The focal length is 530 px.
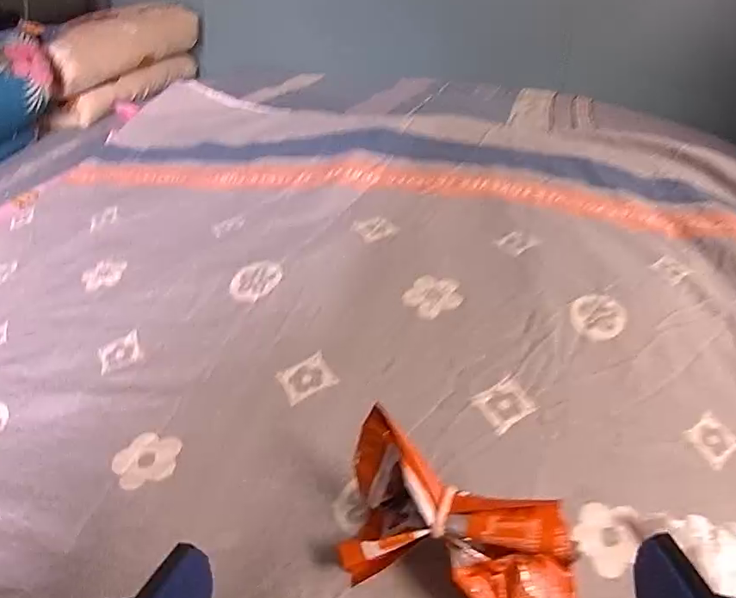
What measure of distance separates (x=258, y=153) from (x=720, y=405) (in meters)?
0.616

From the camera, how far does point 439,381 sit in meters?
0.352

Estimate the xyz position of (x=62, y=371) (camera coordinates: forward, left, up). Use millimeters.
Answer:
(373, 248, -47)

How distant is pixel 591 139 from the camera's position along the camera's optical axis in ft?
2.309

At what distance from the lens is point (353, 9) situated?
4.811 feet

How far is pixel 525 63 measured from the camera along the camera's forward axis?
1.362 metres

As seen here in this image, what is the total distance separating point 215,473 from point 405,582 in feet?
0.435

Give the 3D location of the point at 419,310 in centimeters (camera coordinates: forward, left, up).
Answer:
(41.0, -4.0, -0.9)

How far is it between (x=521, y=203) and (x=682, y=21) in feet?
3.586

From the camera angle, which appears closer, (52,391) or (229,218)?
(52,391)

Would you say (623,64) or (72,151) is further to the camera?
(623,64)

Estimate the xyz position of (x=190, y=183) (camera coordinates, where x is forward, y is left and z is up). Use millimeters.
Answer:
(634, 223, 151)

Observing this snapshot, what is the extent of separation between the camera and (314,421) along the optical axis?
1.082 ft

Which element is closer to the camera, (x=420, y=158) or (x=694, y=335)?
(x=694, y=335)

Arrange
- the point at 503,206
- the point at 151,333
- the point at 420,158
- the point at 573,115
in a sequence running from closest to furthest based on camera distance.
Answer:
the point at 151,333 → the point at 503,206 → the point at 420,158 → the point at 573,115

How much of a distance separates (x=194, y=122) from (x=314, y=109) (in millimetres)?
395

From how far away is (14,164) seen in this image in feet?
3.380

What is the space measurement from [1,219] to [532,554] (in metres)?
0.730

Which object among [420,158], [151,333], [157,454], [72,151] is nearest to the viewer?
[157,454]

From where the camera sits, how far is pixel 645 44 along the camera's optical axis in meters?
1.188

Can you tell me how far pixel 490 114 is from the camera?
108.3cm

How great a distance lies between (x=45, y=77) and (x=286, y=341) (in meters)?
1.186

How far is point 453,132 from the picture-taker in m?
0.687
